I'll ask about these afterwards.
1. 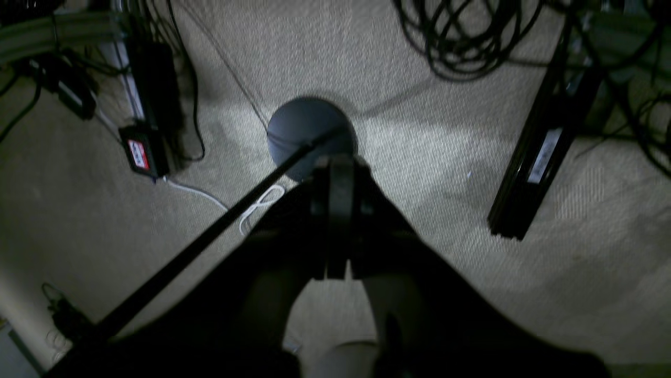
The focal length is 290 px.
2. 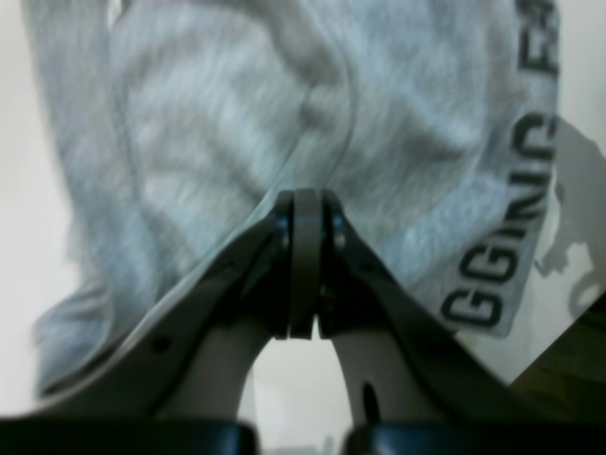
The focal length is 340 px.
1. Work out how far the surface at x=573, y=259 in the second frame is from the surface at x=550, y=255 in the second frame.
3.4 cm.
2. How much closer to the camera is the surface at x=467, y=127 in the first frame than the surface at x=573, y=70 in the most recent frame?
8.5 cm.
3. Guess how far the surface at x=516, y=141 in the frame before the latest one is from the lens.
22.1 cm.
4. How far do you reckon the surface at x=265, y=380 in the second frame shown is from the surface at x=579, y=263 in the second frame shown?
28.2 cm.
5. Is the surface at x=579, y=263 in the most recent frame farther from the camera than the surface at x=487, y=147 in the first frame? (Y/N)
Y.
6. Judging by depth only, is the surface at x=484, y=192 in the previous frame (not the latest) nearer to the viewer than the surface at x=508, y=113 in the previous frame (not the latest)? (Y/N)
N.
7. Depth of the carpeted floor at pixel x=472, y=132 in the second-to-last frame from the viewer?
22.8 cm.
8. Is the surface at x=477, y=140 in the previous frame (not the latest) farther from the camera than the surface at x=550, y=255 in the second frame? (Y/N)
N.
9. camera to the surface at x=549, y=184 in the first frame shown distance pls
22.1 cm.
